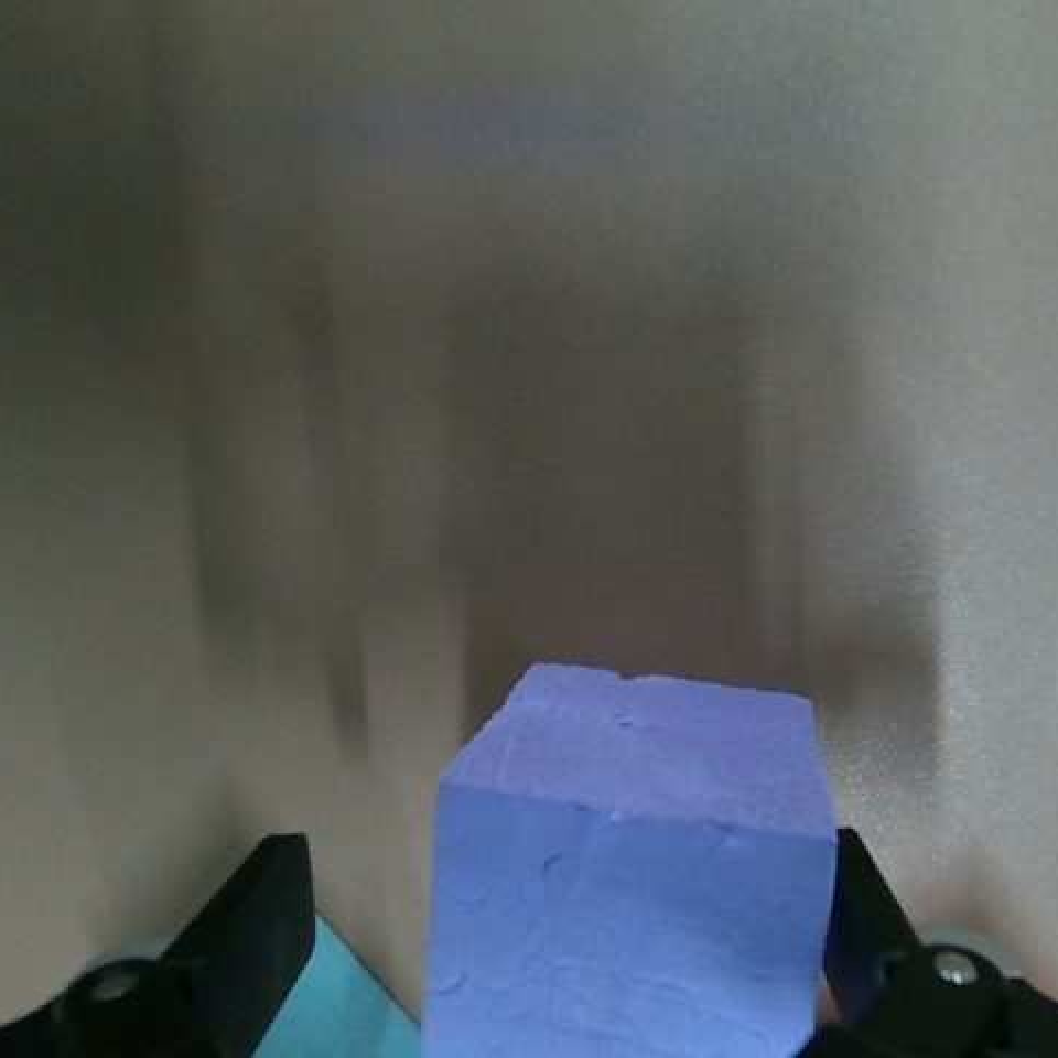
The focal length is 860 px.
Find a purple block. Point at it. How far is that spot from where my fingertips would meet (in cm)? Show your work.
Where the fingertips would meet: at (564, 843), depth ≈ 16.4 cm
Purple block: at (638, 827), depth ≈ 11.4 cm
Forward = object depth − fingertip depth = 11.4 − 16.4 = -5.0 cm
Right of the fingertips ≈ 1.3 cm
Down from the fingertips ≈ -2.0 cm
Straight-line distance = √(forward² + right² + down²) = √((-5.0)² + 1.3² + (-2.0)²) = 5.5 cm
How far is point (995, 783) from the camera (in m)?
0.17
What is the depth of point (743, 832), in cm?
11.2
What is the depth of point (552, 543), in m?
0.17
